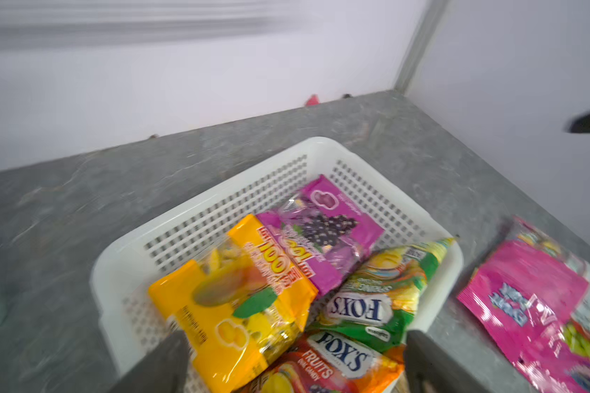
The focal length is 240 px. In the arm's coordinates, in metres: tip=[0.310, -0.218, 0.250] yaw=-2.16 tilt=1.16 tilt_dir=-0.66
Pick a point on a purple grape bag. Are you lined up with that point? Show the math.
Purple grape bag: at (326, 234)
Going straight down, the gripper lands at: (266, 385)
Error right in the image ≈ 0.071 m
Error up in the image ≈ 0.160 m
Image right, in the arm's axes = (cos(yaw), sin(yaw)) = (cos(-2.16), sin(-2.16)) = (-0.556, -0.831)
Image up, in the arm's axes = (-sin(yaw), cos(yaw)) = (0.831, -0.556)
Move = error right * image right + error up * image up = 0.071 * (-0.556, -0.831) + 0.160 * (0.831, -0.556) = (0.093, -0.148) m
New position = tip + move = (0.310, -0.218) + (0.093, -0.148) = (0.403, -0.366) m
Length of the move = sqrt(0.093^2 + (-0.148)^2) = 0.175 m
Lined up (within 0.02 m)? 0.175 >= 0.02, so no
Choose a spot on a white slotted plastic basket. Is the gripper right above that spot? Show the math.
White slotted plastic basket: at (149, 253)
Going straight down, the gripper lands at: (266, 385)
Error right in the image ≈ -0.139 m
Error up in the image ≈ 0.110 m
Image right, in the arm's axes = (cos(yaw), sin(yaw)) = (cos(-2.16), sin(-2.16)) = (-0.556, -0.831)
Image up, in the arm's axes = (-sin(yaw), cos(yaw)) = (0.831, -0.556)
Move = error right * image right + error up * image up = -0.139 * (-0.556, -0.831) + 0.110 * (0.831, -0.556) = (0.169, 0.054) m
New position = tip + move = (0.310, -0.218) + (0.169, 0.054) = (0.479, -0.164) m
Length of the move = sqrt(0.169^2 + 0.054^2) = 0.177 m
Lined up (within 0.02 m)? 0.177 >= 0.02, so no
